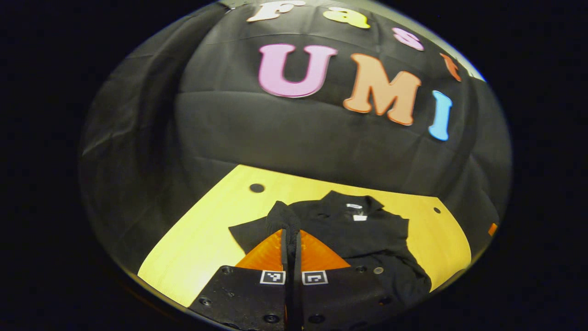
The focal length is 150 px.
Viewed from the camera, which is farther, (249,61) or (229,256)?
(249,61)

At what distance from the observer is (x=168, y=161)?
514 mm

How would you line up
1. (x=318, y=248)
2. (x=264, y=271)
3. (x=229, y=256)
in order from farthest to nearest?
(x=229, y=256) → (x=318, y=248) → (x=264, y=271)

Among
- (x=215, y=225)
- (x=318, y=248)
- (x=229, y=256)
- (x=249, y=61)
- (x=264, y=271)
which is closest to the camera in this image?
(x=264, y=271)

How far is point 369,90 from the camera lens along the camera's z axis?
0.43 m

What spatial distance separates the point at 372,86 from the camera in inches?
16.55

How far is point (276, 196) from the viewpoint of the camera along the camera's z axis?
421 millimetres

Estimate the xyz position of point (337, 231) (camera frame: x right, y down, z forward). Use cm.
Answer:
(10.1, 17.1, 29.7)

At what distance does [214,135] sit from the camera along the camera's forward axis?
0.56 metres

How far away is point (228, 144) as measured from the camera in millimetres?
579

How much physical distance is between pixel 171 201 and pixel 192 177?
196 mm

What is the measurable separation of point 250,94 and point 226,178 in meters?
0.38

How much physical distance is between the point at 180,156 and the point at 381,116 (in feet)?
3.14

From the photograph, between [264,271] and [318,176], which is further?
[318,176]

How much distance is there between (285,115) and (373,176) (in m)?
0.46

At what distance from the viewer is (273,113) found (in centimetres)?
52.8

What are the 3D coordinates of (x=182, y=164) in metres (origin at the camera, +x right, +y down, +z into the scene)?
(-0.592, -0.014, 0.609)

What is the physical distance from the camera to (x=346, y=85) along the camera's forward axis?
448 mm

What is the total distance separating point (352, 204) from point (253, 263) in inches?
15.69

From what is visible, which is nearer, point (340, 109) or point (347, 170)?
point (340, 109)

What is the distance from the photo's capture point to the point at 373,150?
0.52 meters

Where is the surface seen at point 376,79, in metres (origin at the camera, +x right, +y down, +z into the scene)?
(0.324, -0.387, 0.402)

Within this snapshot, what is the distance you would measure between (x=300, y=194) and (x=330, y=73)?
0.52 meters
